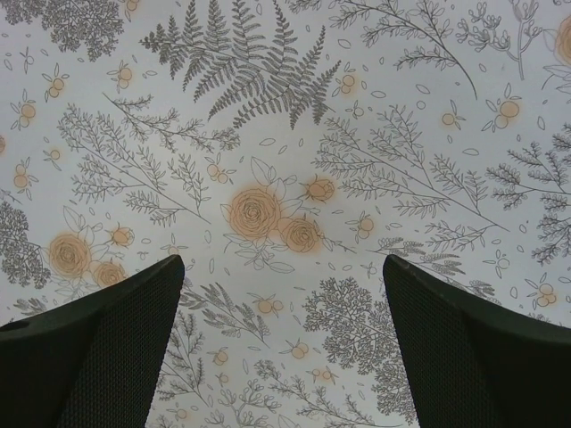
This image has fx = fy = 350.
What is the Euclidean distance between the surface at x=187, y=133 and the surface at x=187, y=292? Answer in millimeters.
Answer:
133
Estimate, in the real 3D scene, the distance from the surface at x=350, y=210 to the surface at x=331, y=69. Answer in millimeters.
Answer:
107
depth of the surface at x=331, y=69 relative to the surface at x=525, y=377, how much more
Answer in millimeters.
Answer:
200
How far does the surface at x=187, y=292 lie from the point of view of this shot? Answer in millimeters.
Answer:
297
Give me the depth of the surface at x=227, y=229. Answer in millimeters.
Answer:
286
